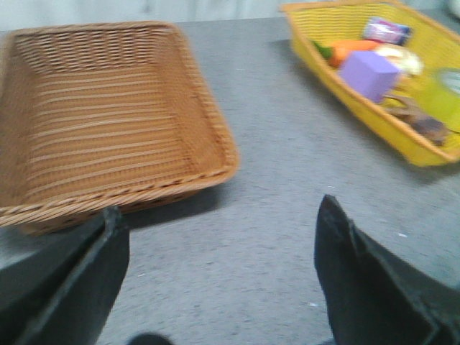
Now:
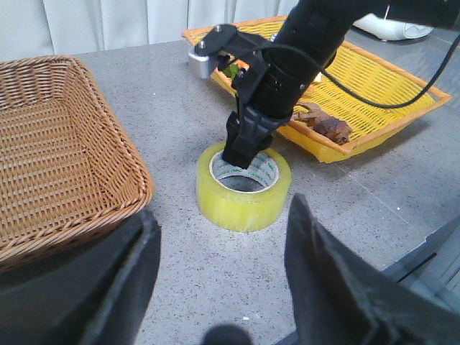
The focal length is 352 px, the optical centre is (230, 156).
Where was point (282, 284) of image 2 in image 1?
hidden
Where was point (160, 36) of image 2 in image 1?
[253, 10]
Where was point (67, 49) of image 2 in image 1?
[163, 17]
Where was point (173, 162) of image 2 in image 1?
[252, 140]
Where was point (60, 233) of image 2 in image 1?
[151, 190]
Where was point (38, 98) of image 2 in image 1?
[135, 62]
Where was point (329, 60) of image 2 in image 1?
moved
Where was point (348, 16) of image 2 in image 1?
moved
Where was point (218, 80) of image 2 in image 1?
[308, 60]
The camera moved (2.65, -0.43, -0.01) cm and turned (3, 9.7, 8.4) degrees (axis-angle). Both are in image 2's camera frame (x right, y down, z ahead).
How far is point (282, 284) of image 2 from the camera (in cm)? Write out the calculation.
In image 1: hidden, so can't triangulate
Depth ≈ 35.4 cm
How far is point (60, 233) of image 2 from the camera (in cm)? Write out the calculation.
In image 1: (151, 190)
Lens distortion: small
Corrected for the turn = (151, 190) rotated by (-3, -9.7, -8.4) degrees = (92, 227)
Shift in x = 92 - 60 = 32 px
Pixels from centre = 92 - 230 = -138 px
Depth = (focal length × move right - pixels from centre × move ahead) / shift = (352 × 2.65 - (-138) × (-0.01)) / 32 = (932.8 - 1.38) / 32 = 931.42 / 32 = 29.1 cm
